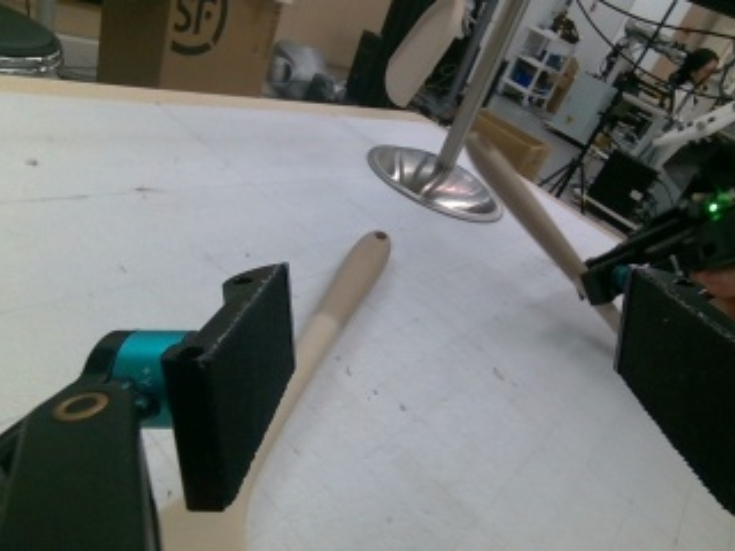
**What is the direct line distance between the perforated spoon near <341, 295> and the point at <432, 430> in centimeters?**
approximately 8.4 cm

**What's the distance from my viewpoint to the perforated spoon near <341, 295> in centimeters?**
approximately 26.5 cm

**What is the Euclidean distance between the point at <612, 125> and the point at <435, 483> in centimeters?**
approximately 397.2 cm

